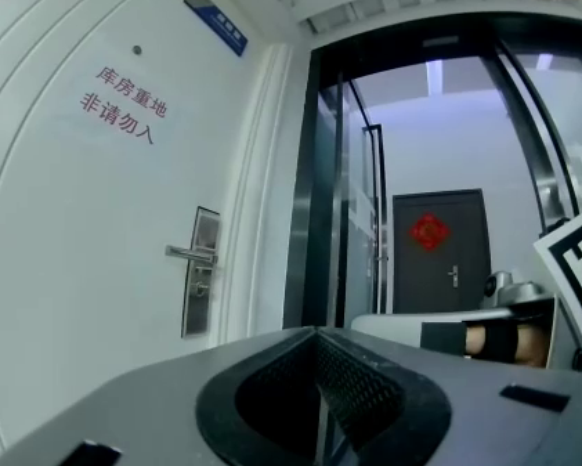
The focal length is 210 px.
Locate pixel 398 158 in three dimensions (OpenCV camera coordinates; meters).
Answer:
(1.907, -1.339, 3.305)

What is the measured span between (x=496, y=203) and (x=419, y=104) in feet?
7.866

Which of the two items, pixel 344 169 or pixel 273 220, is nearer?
pixel 273 220

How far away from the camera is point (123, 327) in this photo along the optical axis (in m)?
0.360

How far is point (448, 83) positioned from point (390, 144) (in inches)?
66.76

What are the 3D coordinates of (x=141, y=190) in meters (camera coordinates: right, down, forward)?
(-0.333, -0.094, 0.412)

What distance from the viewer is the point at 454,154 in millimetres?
2819

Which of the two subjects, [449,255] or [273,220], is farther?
[449,255]

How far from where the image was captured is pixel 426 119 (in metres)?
3.159

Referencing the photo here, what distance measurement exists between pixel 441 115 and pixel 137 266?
4.679 m

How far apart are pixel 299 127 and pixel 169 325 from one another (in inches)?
36.52

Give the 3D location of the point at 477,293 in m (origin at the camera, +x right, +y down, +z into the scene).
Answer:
(2.663, 0.899, 2.285)

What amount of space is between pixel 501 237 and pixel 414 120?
2578 mm

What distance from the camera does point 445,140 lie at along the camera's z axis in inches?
115.07

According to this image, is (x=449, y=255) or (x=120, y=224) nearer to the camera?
(x=120, y=224)

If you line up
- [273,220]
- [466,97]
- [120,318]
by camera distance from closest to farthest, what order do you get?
[120,318] → [273,220] → [466,97]

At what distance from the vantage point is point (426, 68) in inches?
100.64

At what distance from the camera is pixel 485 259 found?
7.597 ft

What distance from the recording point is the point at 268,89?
2.399 feet

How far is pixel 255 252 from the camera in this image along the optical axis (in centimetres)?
63.6

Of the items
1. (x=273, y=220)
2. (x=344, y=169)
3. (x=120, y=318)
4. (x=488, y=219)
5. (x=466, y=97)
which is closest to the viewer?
(x=120, y=318)

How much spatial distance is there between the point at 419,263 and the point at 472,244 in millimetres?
865

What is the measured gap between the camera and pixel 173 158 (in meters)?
0.474
